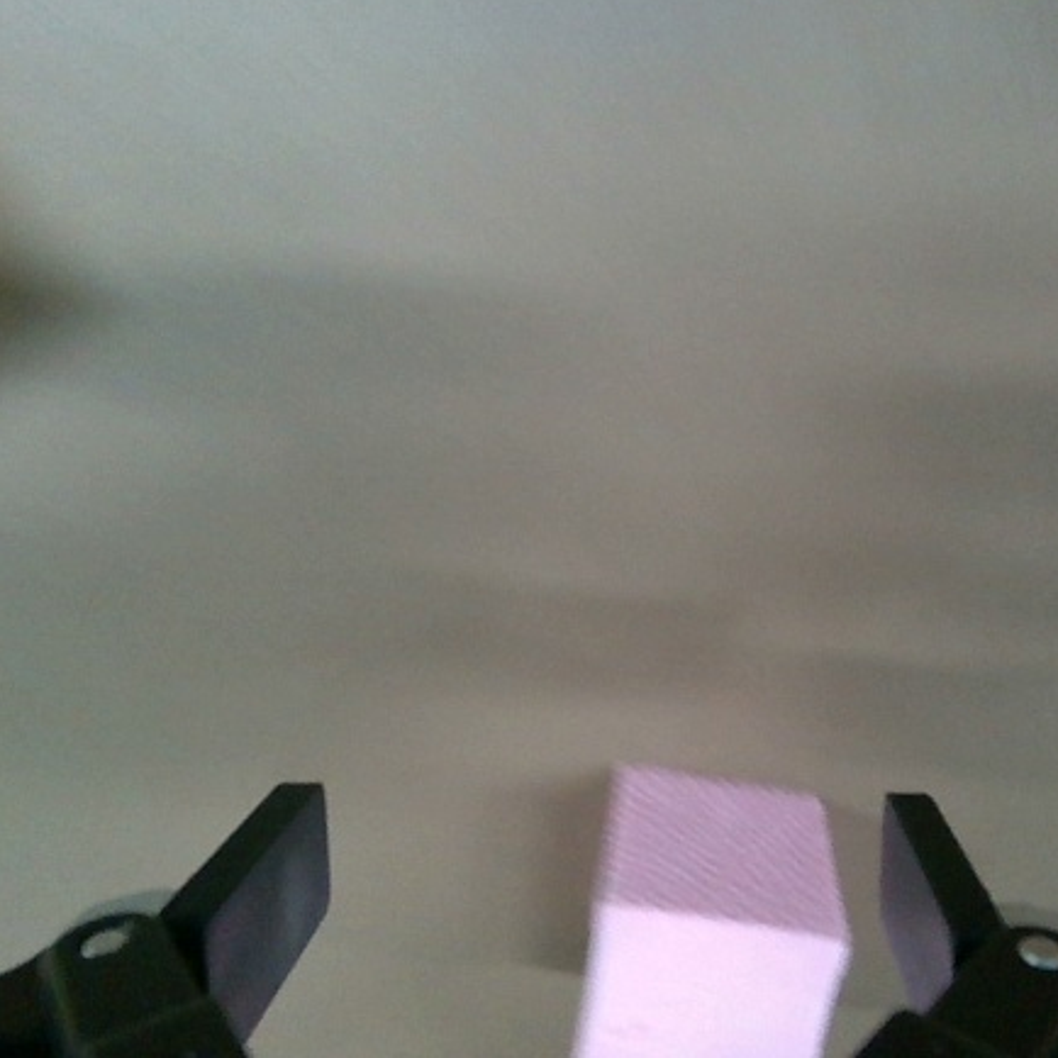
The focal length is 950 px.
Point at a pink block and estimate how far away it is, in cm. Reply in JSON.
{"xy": [720, 912], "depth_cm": 23.3}
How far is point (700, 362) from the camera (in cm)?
24.2
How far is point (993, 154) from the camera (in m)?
0.224
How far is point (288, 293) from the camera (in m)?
0.241
